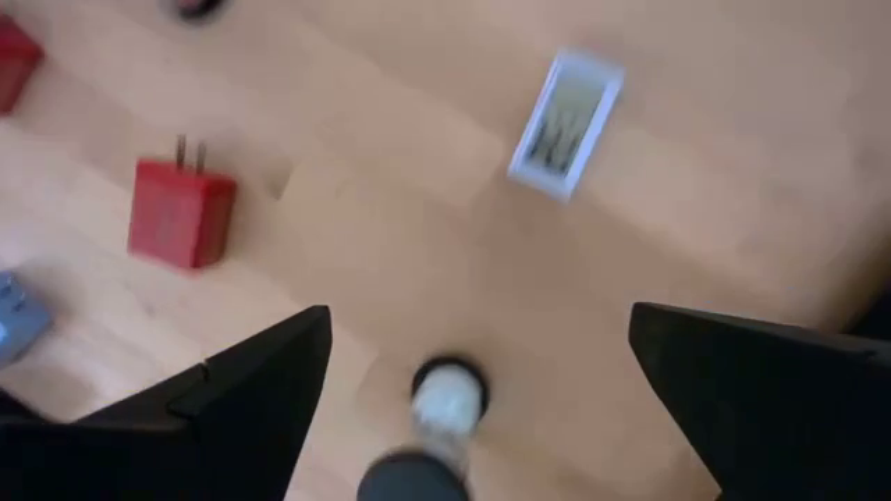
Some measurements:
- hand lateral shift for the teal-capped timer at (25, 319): 283 mm to the left
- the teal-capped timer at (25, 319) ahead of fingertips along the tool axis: 161 mm
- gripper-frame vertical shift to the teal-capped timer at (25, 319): 90 mm down
